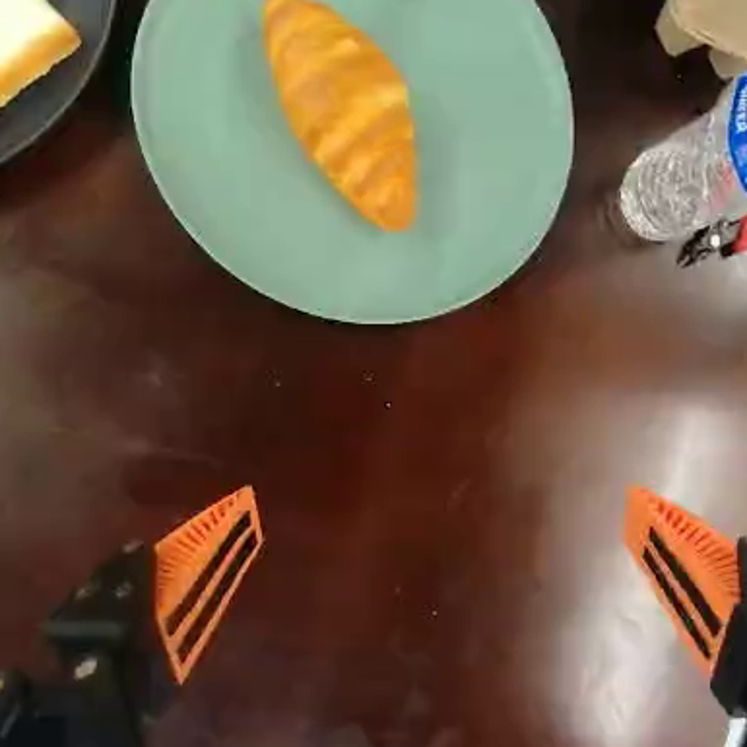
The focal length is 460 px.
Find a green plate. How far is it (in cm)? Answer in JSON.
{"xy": [443, 6], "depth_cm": 28.8}
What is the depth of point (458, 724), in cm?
30.7
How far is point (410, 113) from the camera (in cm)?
28.9
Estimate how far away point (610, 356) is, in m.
0.326
